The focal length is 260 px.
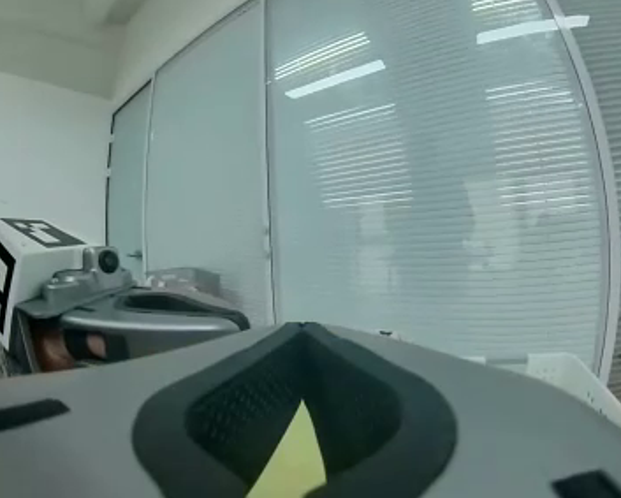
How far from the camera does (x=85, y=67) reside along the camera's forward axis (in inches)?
66.38

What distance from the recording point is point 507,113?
0.58 metres

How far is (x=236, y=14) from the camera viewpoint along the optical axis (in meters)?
1.03

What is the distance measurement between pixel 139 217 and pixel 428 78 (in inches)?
73.45

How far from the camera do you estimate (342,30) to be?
30.63 inches

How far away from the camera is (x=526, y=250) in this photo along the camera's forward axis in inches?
24.59

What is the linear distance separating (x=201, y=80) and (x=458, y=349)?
5.489ft

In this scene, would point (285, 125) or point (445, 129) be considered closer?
point (445, 129)

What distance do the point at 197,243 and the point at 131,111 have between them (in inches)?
57.54

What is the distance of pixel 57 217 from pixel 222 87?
191.2 cm

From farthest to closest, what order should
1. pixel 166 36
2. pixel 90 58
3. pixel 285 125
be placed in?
pixel 90 58
pixel 166 36
pixel 285 125

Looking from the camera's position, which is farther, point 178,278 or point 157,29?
point 157,29

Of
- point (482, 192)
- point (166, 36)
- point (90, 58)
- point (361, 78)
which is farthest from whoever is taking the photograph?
point (90, 58)

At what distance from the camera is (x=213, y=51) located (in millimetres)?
1137

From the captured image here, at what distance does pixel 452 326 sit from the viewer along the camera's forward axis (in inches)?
29.80

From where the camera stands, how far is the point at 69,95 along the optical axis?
161.9cm

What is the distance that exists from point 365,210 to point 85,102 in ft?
8.83

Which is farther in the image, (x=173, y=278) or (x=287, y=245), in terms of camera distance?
(x=173, y=278)

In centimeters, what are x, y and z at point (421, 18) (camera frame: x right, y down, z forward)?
(38.0, -73.5, 63.5)

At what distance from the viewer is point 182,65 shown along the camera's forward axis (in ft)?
4.25

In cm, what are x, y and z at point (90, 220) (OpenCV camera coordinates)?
(-196.2, -16.9, 197.2)

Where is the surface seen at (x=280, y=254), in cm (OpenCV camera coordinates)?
(-11.6, 2.2, 104.1)

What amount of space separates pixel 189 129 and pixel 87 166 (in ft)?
4.82
